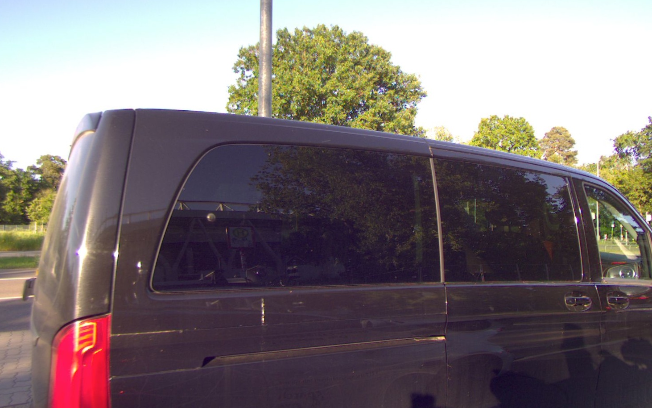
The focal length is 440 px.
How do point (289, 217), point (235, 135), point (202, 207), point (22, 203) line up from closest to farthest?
point (22, 203), point (202, 207), point (235, 135), point (289, 217)

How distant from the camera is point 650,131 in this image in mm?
80738

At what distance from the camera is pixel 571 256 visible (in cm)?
236

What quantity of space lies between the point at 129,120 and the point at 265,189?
1.53 ft

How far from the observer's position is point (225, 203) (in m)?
1.45

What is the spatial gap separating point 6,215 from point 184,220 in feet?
1.50

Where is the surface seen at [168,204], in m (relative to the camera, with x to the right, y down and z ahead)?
(-0.48, 0.00, 1.32)

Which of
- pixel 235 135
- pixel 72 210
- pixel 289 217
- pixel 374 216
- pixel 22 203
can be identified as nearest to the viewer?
pixel 22 203

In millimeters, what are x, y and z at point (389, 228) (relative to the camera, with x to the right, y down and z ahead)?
(252, 94, 1755)

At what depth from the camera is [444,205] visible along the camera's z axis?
1.96 m

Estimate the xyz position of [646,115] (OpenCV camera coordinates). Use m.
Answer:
(57.29, -15.05, 81.39)

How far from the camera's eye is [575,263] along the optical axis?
2.45 meters

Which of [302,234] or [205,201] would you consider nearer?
[205,201]

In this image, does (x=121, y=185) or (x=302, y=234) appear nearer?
(x=121, y=185)

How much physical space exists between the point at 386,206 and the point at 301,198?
325 millimetres

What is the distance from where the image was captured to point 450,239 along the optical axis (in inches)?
73.2

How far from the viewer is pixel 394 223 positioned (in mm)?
1760

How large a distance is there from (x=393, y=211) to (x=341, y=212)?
0.76ft

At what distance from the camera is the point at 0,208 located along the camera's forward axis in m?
1.10

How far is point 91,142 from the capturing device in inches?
48.6

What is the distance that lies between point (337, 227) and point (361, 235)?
12 cm

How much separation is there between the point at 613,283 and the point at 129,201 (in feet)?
9.36

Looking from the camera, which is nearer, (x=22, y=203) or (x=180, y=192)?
(x=22, y=203)
